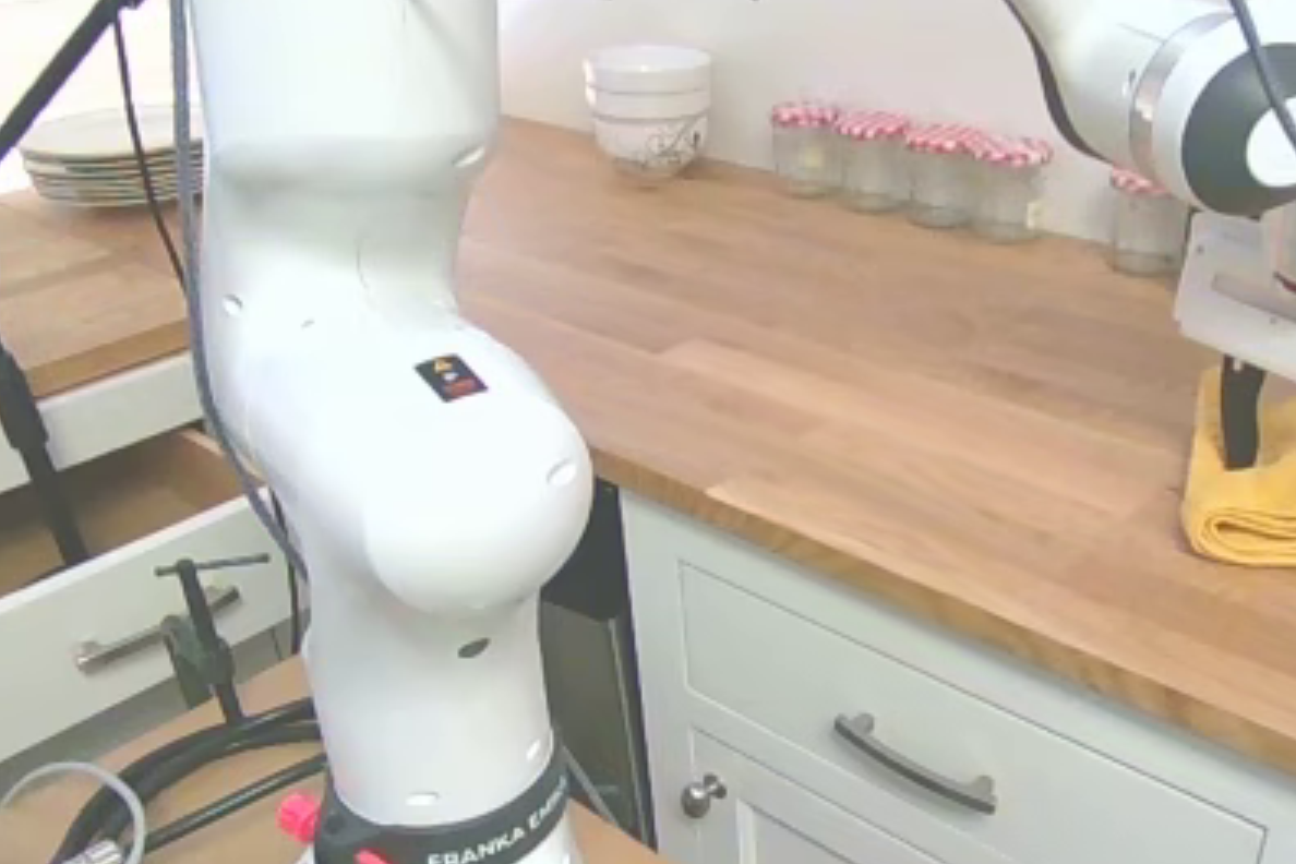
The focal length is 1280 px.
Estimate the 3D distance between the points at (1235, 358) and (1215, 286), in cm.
4.9
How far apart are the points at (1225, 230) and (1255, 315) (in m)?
0.057
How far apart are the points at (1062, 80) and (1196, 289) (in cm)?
17.5
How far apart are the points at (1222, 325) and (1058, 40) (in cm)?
21.4
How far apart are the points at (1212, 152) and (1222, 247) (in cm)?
17.0
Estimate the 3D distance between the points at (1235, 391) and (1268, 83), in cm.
25.7
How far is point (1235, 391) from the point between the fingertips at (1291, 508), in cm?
8.7
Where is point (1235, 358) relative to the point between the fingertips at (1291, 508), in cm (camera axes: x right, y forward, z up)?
-4.5, -2.3, 9.5
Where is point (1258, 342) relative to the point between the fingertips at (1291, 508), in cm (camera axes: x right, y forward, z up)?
-4.0, -5.2, 10.1
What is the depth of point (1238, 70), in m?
0.611
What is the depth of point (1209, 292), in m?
0.807
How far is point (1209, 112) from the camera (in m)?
0.618
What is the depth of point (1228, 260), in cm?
78.4
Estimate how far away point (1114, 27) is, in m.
0.687
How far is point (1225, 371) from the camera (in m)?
0.829
